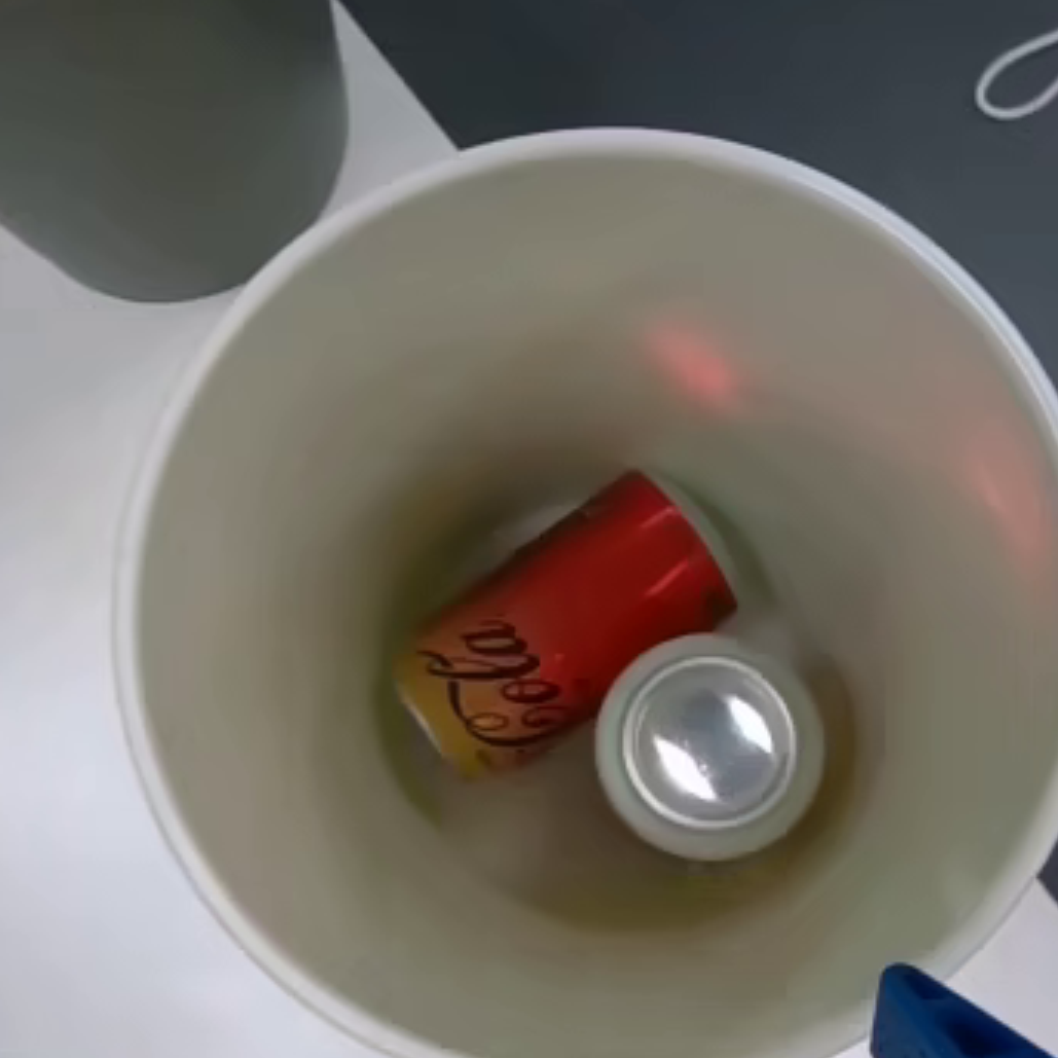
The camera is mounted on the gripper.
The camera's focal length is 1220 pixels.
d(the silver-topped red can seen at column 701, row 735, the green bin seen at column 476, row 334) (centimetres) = 13.1
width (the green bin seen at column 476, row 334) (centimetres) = 20.3
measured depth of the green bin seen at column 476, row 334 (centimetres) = 32.9
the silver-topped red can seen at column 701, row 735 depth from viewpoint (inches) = 14.0
